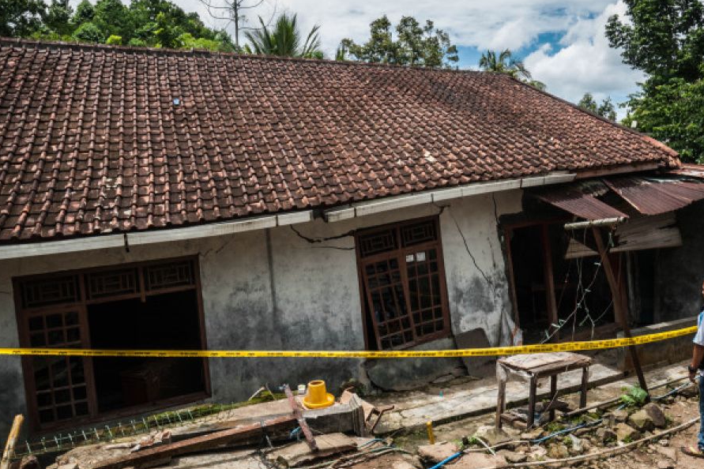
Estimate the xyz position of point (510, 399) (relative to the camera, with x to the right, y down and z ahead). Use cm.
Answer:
(224, 231, 768)

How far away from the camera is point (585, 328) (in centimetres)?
1045

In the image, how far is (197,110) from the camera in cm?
909

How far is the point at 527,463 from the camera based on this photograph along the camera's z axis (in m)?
5.15

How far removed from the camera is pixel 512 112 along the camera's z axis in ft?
39.0

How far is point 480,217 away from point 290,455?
5.53 meters

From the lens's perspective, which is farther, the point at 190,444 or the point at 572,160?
the point at 572,160

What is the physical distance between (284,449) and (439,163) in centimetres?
521

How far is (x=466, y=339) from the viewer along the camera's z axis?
30.0ft

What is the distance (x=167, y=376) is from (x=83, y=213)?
3213mm

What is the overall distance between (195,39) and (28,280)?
20613 millimetres

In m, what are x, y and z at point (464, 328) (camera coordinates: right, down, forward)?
(1.90, 1.57, 9.20)

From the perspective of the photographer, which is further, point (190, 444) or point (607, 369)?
point (607, 369)

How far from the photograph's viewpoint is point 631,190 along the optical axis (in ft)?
31.1

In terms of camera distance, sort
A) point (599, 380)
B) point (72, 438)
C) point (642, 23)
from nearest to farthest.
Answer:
1. point (72, 438)
2. point (599, 380)
3. point (642, 23)

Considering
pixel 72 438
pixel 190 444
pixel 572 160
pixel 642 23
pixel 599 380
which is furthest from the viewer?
pixel 642 23

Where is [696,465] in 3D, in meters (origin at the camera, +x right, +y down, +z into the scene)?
(3.40, 2.28, 5.36)

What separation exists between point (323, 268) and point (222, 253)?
5.01 feet

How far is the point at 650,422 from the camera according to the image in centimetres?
615

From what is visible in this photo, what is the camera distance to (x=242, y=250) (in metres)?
7.52

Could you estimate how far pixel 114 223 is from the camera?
20.7ft

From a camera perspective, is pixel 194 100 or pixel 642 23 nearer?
pixel 194 100

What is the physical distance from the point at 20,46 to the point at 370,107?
638cm
